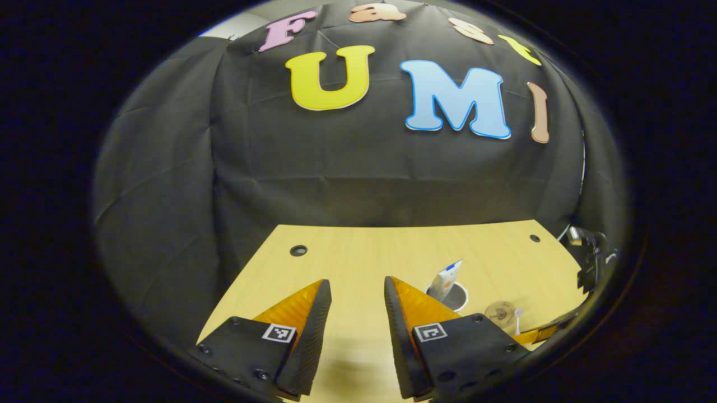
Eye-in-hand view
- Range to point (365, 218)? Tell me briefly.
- Depth: 719 mm.
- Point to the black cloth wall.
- (358, 179)
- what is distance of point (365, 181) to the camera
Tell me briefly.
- Roughly 649 mm.
